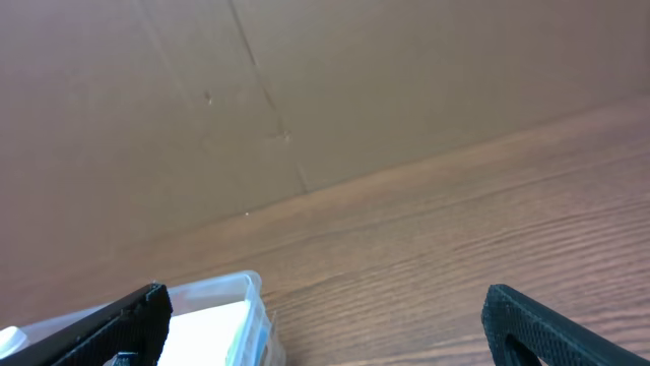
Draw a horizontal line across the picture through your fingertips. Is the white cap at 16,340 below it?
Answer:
Yes.
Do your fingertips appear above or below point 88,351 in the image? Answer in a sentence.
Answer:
The fingertips appear above point 88,351 in the image.
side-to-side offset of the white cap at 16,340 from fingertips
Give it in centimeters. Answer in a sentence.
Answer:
Lining my fingers up with the white cap at 16,340 takes a sideways move of 29.9cm to the left.
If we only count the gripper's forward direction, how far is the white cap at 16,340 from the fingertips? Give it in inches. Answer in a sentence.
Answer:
The white cap at 16,340 lies ahead of the gripper tips, along the gripper axis, by 6.0in.
